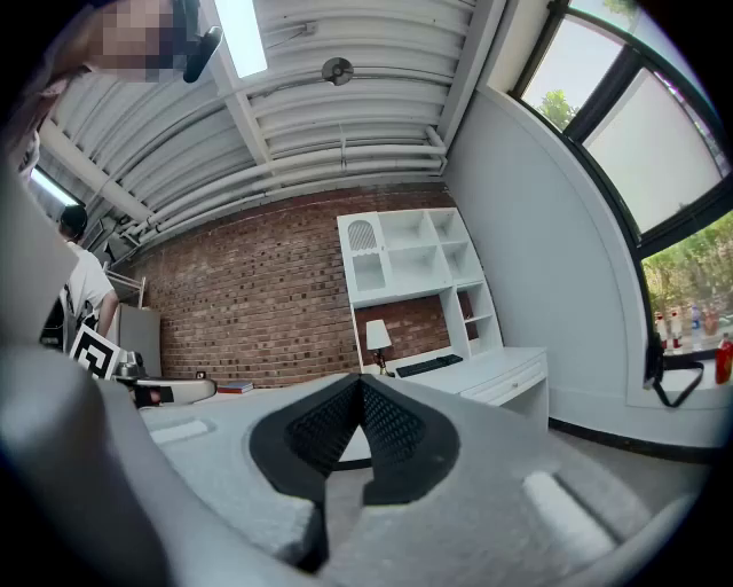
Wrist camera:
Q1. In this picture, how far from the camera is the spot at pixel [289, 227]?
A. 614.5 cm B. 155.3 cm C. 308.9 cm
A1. B.

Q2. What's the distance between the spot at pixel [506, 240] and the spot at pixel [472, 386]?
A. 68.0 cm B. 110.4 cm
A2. B.

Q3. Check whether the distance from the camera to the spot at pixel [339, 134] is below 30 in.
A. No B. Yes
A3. A.

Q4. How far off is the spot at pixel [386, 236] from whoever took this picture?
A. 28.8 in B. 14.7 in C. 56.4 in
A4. C.

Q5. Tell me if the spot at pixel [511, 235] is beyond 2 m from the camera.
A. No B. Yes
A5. A.

